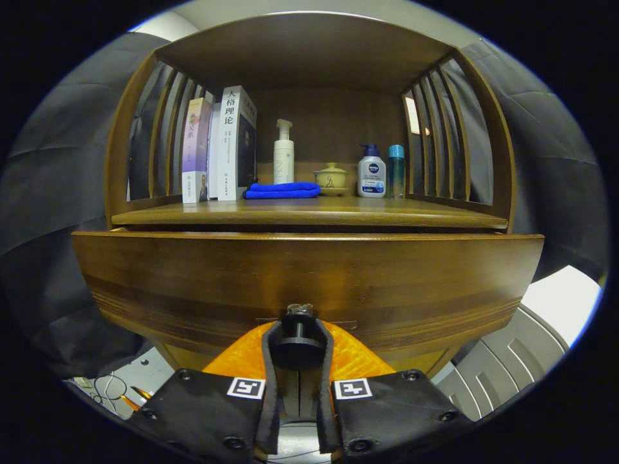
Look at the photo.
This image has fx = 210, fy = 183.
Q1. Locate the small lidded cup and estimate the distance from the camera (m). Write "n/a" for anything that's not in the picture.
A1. (331,179), 0.43 metres

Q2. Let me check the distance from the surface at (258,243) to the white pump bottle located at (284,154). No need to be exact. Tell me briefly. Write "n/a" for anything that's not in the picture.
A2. Straight line: 0.34 metres.

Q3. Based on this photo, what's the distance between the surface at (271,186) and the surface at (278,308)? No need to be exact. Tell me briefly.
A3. ~0.28 metres

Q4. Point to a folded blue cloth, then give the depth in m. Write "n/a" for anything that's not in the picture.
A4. (282,188), 0.38 metres

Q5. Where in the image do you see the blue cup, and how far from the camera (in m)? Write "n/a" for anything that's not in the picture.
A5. n/a

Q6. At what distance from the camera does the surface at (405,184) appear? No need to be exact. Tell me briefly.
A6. Around 0.52 metres.

